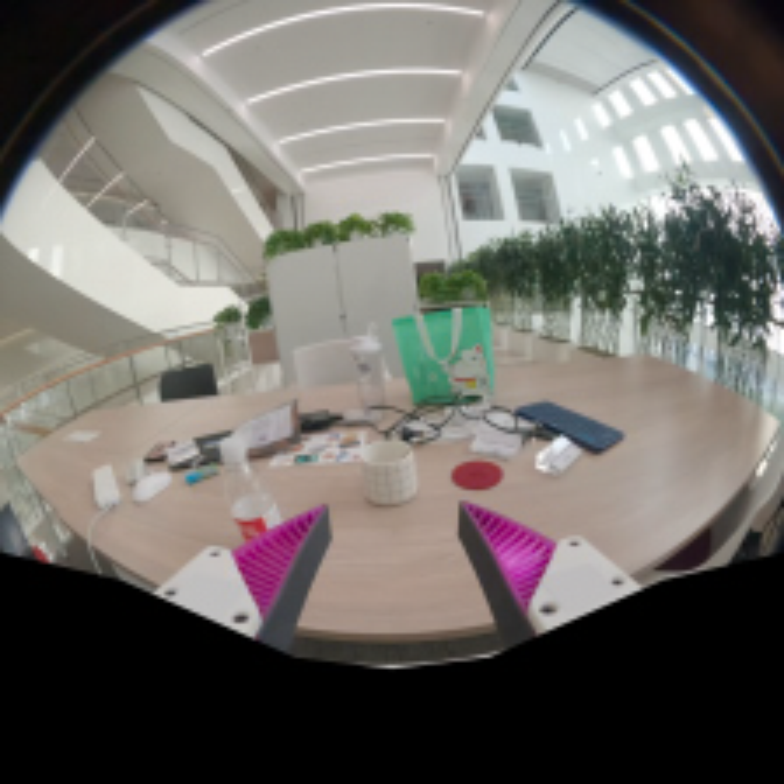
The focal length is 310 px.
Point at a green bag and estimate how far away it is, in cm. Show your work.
Position in the image: (442, 351)
Opposite edges: (405, 360), (492, 348)
Size in the image = √((492 - 405)² + (360 - 348)²) = 88 px
True size ≈ 23.9 cm
Depth = focal length × true size / size in the image = 310 × 23.9 / 88 = 84.2 cm
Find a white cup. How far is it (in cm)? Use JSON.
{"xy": [386, 467], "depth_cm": 43.1}
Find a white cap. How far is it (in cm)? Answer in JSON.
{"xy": [232, 449], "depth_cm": 32.7}
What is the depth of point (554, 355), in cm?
304.1
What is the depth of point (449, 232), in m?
7.088
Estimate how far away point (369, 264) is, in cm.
290.1
